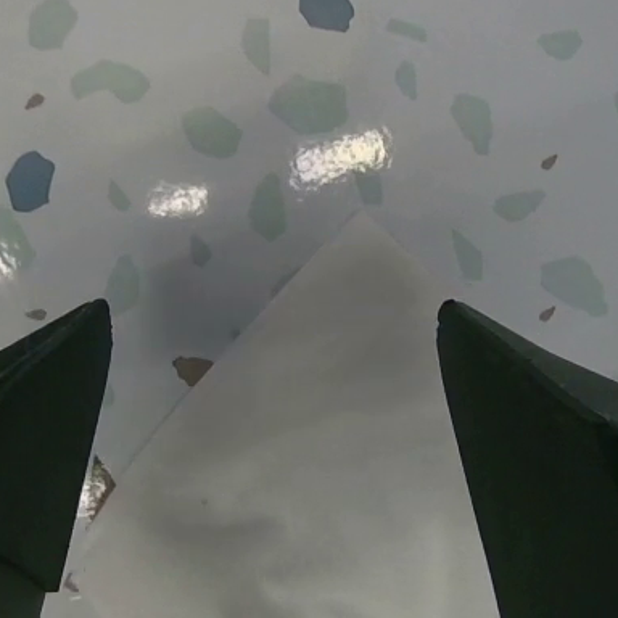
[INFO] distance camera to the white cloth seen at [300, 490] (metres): 0.18
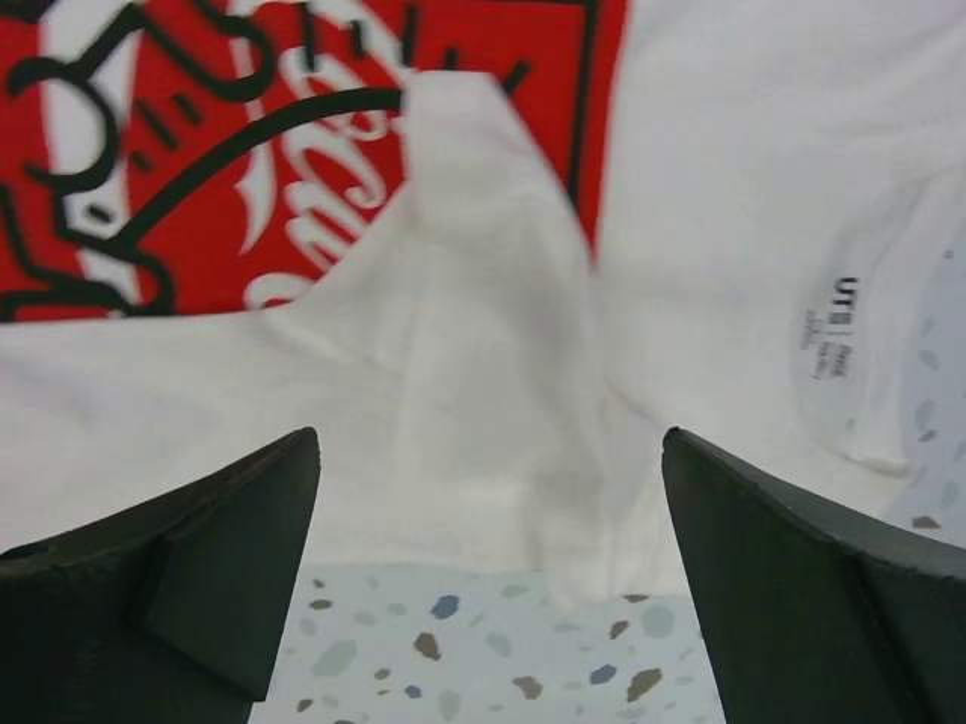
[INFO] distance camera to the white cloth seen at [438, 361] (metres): 0.25
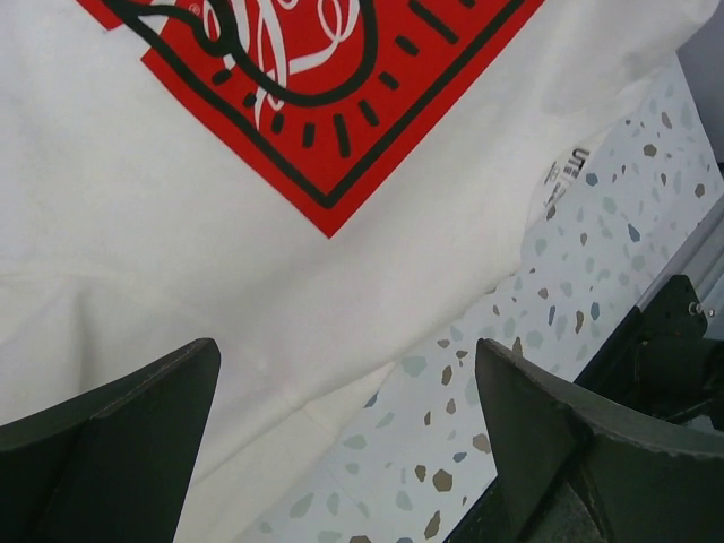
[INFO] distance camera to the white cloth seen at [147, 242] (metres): 0.22
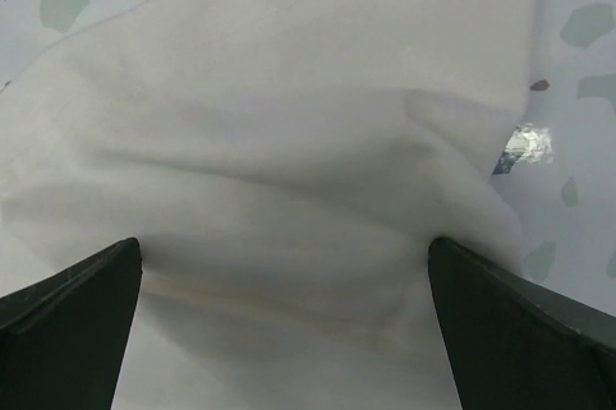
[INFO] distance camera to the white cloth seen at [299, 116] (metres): 0.15
